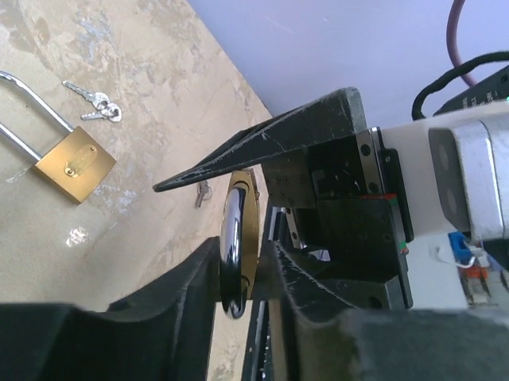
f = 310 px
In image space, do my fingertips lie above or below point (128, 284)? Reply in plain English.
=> In the image, the fingertips are above point (128, 284).
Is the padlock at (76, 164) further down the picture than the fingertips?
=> No.
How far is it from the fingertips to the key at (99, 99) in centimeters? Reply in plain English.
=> Something like 25.3 centimeters.
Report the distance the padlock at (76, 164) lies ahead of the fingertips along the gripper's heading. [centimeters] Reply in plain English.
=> Estimated 11.1 centimeters.
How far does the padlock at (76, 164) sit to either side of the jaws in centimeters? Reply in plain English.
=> Just about 14.6 centimeters to the left.
